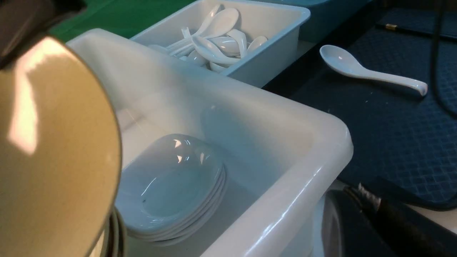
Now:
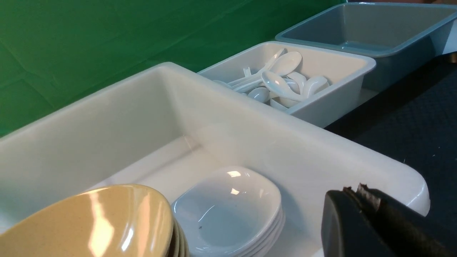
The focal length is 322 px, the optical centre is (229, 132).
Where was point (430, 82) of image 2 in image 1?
[364, 28]
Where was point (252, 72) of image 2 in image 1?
[191, 33]
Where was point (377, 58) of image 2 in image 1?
[311, 8]
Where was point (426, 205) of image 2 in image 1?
[349, 151]
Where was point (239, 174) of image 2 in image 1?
[179, 142]
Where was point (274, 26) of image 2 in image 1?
out of view
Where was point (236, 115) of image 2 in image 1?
[168, 81]
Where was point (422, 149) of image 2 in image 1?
[356, 95]
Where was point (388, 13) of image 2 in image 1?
out of view
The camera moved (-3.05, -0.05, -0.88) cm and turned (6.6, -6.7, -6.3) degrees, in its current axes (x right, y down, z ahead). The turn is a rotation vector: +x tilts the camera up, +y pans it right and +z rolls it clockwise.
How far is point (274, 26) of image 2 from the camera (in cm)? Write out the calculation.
Same point in image 1: out of view, so can't triangulate
Depth by eye: about 75.6 cm
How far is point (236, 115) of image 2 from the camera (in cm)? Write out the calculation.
Same point in image 1: (168, 81)
Lens distortion: small
With the camera's turn undone = (168, 81) rotated by (-6.6, 6.7, 6.3) degrees = (211, 115)
Shift in x = 211 - 236 = -25 px
Pixels from centre = 211 - 229 = -18 px
Depth = (focal length * move right - pixels from centre * move ahead) / shift = (322 * (-3.05) - (-18) * (-0.88)) / (-25) = (-982.1 - 15.84) / (-25) = -997.94 / (-25) = 39.9 cm
